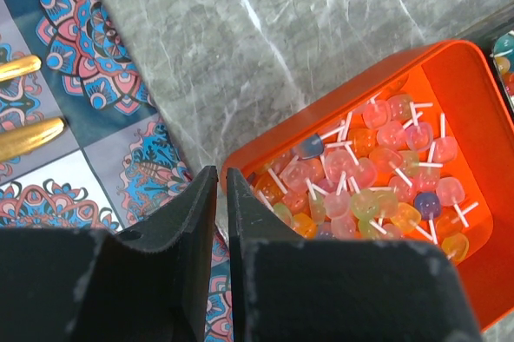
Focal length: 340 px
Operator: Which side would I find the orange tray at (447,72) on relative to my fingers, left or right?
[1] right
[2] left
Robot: 1
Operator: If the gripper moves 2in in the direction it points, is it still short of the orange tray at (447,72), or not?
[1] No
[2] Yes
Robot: 2
